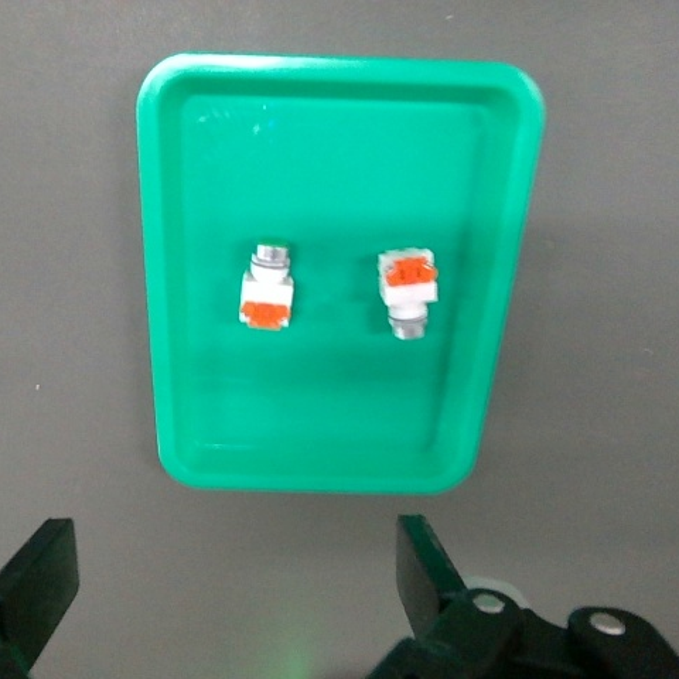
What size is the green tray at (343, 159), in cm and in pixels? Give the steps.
Physical span ≈ 32.9 cm
Edge pixels: (330, 490), (342, 58)
Span in pixels = sqrt((342 - 330)^2 + (490 - 58)^2) = 432 px
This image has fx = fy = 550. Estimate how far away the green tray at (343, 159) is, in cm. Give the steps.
Distance from the camera = focal length * physical span / span in pixels = 550 * 32.9 / 432 = 41.9 cm
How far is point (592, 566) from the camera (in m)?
0.539
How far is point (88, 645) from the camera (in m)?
0.590
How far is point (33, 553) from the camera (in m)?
0.129
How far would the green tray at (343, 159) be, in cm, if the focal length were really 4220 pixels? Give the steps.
Distance from the camera = focal length * physical span / span in pixels = 4220 * 32.9 / 432 = 321.4 cm
